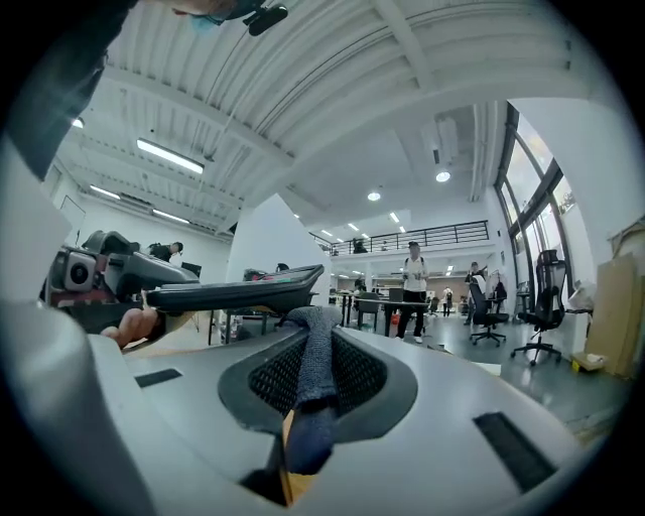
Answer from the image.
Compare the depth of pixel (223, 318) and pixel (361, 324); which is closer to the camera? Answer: pixel (223, 318)
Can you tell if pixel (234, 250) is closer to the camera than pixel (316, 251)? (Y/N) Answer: Y
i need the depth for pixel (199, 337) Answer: 2.01 m
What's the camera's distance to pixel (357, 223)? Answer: 7.22 m
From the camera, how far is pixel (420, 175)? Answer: 4.52 m
